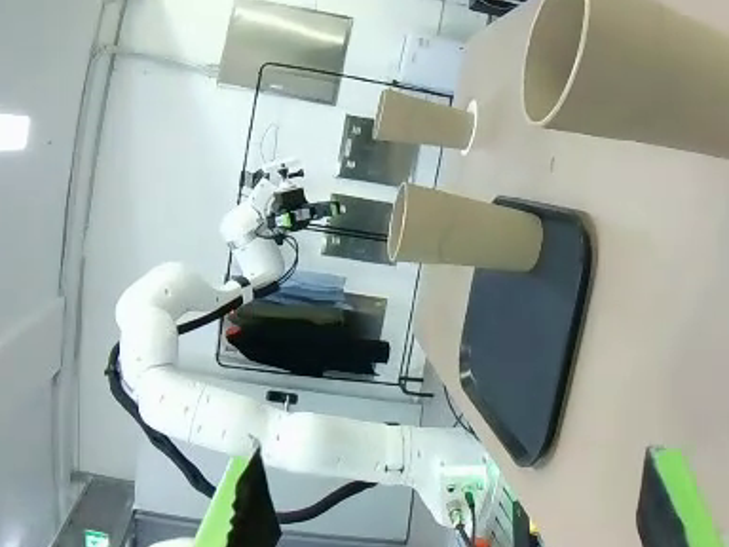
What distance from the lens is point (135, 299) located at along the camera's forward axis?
4.102ft

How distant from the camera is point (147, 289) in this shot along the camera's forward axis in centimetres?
126.9

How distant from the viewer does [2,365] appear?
11.724 ft

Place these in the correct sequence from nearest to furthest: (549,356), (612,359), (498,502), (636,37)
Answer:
(636,37) < (612,359) < (549,356) < (498,502)

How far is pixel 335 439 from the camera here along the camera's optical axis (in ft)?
3.757

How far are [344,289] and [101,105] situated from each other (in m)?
2.259

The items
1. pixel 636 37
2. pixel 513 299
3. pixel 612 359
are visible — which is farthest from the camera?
pixel 513 299

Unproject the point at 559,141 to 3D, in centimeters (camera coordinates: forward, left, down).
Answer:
(73.5, -21.4, -14.8)

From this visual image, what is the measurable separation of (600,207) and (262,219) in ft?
3.013

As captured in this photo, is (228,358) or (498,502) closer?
(498,502)

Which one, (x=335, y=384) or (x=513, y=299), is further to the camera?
(x=335, y=384)

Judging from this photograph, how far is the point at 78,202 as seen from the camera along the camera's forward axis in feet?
15.191

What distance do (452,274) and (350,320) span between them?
145.43 inches

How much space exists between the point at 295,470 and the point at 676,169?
848 mm

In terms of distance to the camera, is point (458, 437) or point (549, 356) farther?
point (458, 437)

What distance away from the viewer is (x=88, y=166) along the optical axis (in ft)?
15.255

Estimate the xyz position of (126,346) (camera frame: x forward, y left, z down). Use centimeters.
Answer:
(121.5, 44.0, 13.2)

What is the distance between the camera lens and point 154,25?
4.802 m

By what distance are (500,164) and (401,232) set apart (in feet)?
0.961

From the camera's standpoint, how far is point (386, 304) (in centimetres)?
498.6

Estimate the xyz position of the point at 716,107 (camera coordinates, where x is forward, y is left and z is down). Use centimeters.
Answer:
(31.9, -18.2, -8.8)

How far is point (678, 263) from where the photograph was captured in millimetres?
463

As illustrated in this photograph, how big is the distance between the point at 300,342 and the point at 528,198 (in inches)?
156.98
